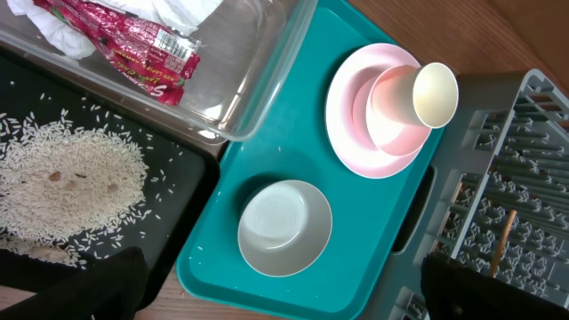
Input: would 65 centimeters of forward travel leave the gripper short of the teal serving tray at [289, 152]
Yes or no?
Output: No.
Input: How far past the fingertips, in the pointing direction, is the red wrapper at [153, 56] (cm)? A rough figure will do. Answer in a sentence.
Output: Along the gripper's pointing direction, the red wrapper at [153, 56] lies ahead of the fingertips by 20 centimeters.
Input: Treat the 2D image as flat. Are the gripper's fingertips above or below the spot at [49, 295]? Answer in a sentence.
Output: The gripper's fingertips appear above the spot at [49, 295] in the 2D image.
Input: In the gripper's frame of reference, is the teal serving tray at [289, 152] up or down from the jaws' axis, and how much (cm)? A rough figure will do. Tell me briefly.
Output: Shift 8 centimeters down.
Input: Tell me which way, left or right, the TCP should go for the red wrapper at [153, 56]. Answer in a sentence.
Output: The red wrapper at [153, 56] is positioned to the gripper's left.
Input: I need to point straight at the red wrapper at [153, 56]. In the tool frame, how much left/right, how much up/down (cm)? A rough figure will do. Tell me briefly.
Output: Move 12 centimeters left and 4 centimeters up.
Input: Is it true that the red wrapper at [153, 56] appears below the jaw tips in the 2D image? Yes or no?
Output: No.
